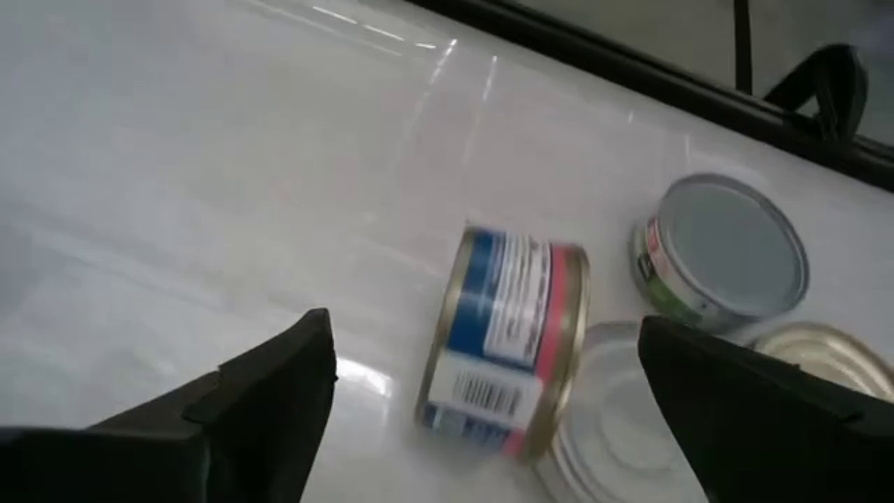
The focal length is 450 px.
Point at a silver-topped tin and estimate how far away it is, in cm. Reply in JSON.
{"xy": [724, 261], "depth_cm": 22.0}
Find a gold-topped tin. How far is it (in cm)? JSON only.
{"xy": [831, 348], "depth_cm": 22.6}
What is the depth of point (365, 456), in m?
0.183
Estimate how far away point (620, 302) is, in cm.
23.5
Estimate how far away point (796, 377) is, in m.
0.071
